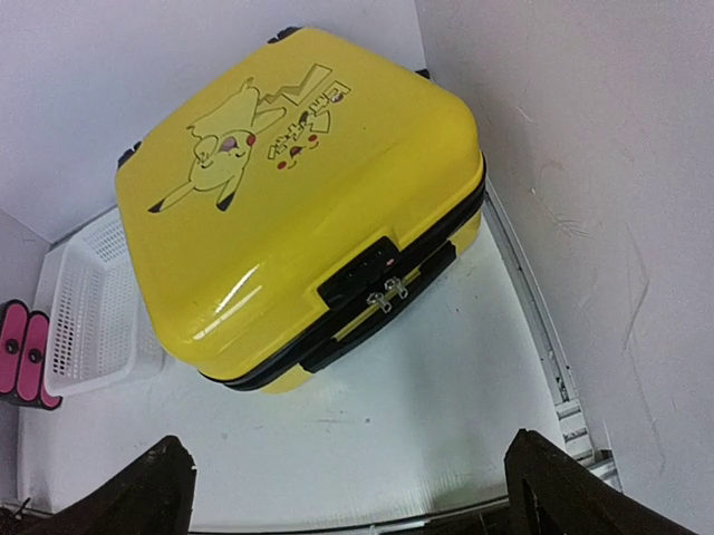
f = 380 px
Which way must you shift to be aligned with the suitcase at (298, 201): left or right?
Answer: Left.
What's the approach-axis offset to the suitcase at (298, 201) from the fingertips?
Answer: ~257 millimeters.
